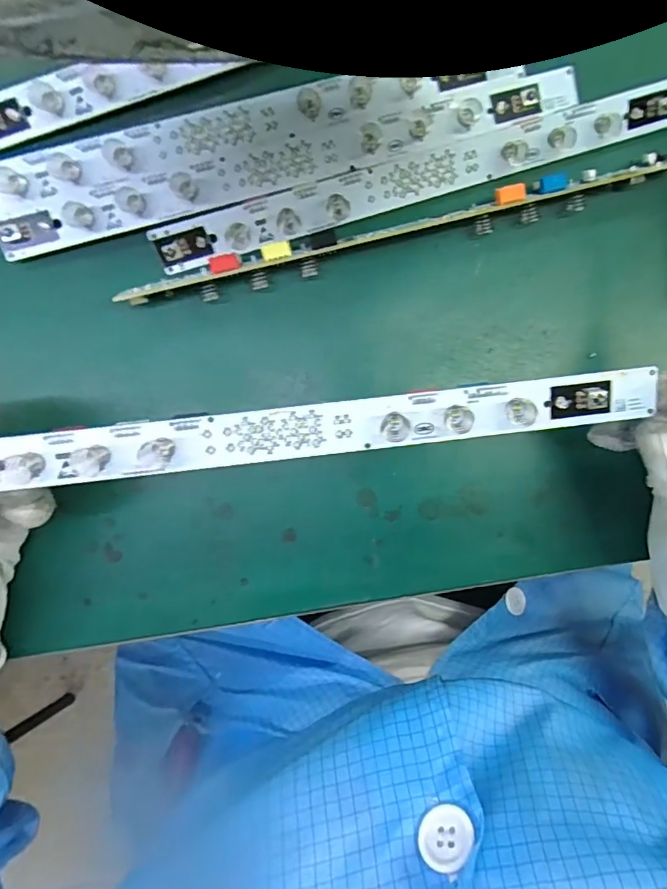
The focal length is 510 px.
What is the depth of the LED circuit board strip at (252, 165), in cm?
24.9
